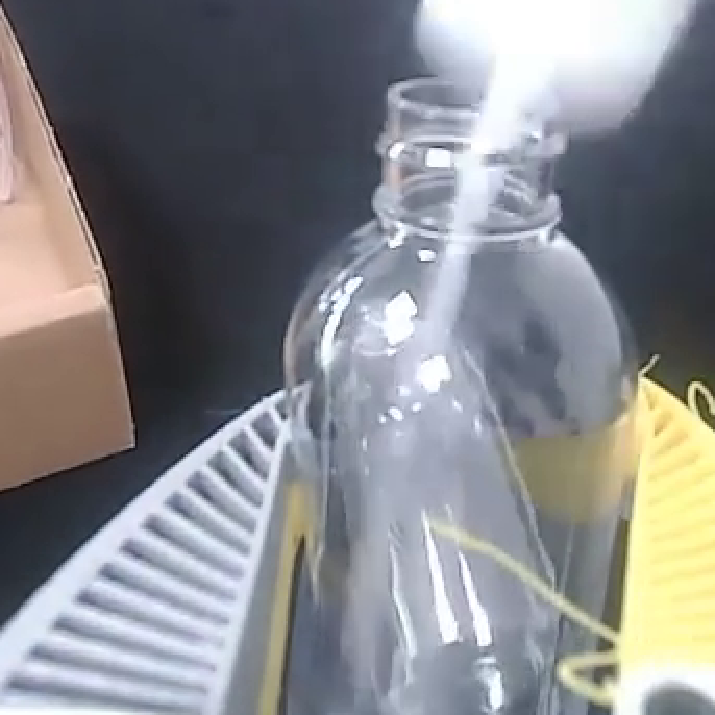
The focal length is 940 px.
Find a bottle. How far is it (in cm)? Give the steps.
Pixel: (461, 455)
Edge pixels: (290, 433), (632, 434)
Span in the image = sqrt((632 - 290)**2 + (434 - 433)**2) = 342 px
Physical span ~ 4.0 cm
Depth = focal length * physical span / span in the image = 940 * 4.0 / 342 = 11.0 cm
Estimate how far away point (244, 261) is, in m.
0.315
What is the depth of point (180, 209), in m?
0.332
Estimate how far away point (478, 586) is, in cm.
10.5
